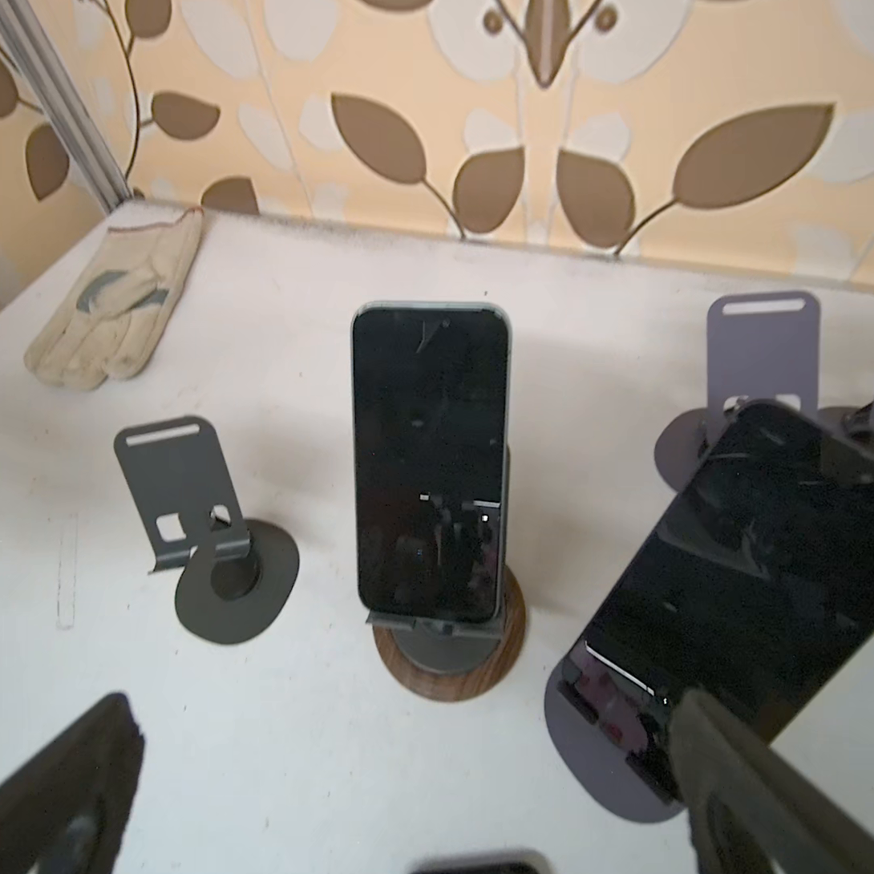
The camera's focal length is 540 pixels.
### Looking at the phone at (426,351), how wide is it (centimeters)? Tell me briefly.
That'd be about 7.0 centimetres.

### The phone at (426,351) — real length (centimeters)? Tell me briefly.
Around 14.3 centimetres long.

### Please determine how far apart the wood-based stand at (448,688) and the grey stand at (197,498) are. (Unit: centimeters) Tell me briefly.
Somewhere around 17.7 centimetres.

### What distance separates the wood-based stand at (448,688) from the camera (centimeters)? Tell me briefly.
The depth is 30.7 centimetres.

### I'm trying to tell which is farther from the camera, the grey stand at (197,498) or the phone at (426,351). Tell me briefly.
The farther one is the grey stand.

